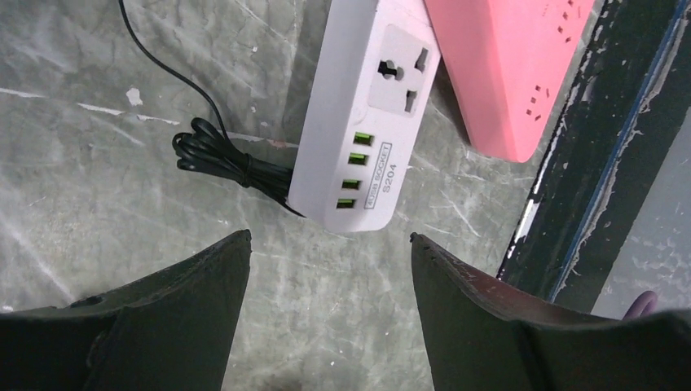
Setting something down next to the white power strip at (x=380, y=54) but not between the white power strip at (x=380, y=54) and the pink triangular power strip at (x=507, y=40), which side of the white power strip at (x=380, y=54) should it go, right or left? Left.
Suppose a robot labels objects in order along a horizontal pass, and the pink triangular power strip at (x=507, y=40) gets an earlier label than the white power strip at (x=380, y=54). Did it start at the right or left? Right.
